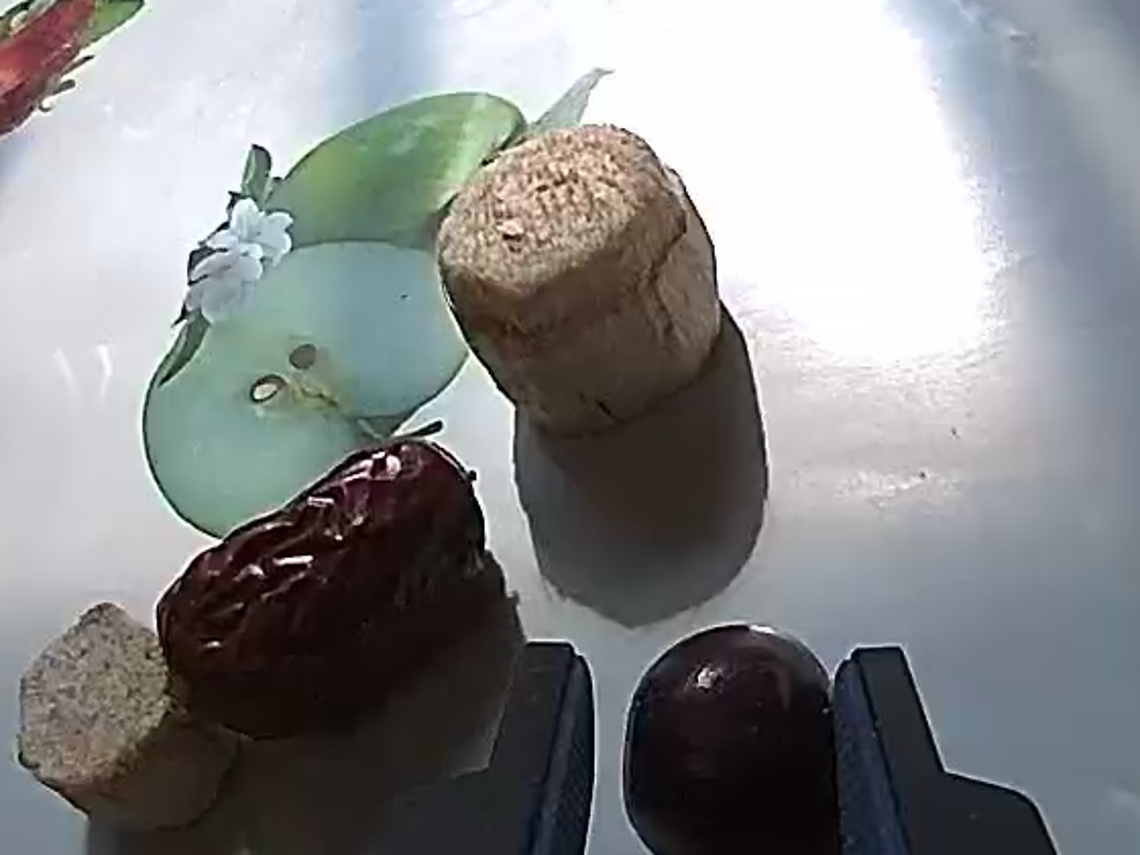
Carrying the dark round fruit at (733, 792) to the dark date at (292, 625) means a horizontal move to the left in the frame.
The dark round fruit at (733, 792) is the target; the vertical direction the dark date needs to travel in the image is down.
